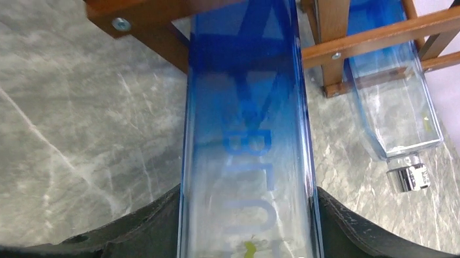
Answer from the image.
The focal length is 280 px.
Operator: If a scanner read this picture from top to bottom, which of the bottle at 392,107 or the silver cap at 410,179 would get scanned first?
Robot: the bottle
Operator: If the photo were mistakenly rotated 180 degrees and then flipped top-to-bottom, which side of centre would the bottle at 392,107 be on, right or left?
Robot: left
